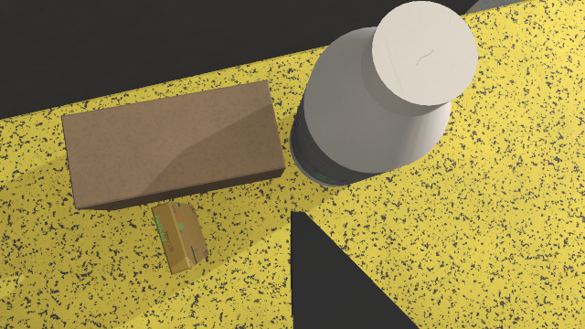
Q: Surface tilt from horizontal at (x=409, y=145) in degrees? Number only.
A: 63
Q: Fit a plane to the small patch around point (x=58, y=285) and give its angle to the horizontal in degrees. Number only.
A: 0
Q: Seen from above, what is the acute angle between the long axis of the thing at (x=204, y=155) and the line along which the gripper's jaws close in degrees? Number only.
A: 11
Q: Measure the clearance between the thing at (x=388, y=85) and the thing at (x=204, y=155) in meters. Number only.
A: 0.01
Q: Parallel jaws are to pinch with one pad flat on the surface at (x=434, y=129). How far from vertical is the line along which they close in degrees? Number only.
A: 63
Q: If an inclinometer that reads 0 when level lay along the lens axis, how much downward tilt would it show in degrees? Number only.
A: 82
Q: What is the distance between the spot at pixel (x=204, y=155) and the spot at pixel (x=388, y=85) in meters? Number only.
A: 0.11
